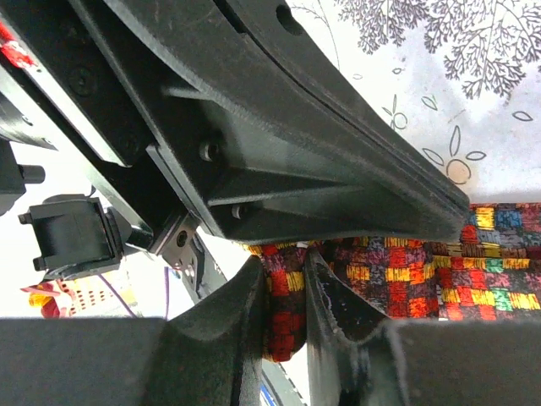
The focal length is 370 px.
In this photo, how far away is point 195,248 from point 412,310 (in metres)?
0.306

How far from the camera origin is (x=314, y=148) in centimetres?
9.3

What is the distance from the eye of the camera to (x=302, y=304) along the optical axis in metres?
0.123

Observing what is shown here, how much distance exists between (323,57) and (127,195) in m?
0.070

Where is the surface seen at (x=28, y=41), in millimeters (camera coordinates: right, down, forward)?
(-44, -30, 69)

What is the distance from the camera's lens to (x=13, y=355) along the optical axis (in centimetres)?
3.2

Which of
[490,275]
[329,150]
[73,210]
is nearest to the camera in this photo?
[329,150]

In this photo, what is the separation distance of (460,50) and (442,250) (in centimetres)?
6.9

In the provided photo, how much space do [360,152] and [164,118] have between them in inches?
2.01

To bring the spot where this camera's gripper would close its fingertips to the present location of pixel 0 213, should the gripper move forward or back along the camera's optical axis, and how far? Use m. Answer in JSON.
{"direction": "forward", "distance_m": 0.039}

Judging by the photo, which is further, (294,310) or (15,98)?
(294,310)

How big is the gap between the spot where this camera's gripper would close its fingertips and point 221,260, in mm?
216

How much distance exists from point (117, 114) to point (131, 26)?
0.024m

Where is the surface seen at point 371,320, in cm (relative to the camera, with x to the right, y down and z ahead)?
(2.1, 2.4, 7.3)

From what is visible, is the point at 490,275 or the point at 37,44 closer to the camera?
the point at 37,44

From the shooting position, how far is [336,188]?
4.26 inches

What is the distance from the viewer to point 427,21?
0.127 metres

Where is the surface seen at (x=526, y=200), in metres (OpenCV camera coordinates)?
(0.083, -0.001, 0.113)

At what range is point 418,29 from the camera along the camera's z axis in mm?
130

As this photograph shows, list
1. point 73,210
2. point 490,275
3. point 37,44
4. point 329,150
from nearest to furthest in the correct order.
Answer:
1. point 37,44
2. point 329,150
3. point 490,275
4. point 73,210

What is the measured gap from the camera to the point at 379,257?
12.7 cm

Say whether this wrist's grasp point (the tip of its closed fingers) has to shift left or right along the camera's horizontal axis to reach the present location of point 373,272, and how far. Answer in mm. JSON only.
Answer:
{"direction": "right", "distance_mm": 29}

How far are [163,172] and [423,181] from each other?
7.6 cm

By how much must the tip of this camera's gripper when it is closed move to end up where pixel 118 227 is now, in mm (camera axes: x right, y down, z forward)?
(-175, 8, 265)

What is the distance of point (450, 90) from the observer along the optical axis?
126mm

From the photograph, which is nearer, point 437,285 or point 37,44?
point 37,44

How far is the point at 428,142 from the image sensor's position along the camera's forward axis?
138 millimetres
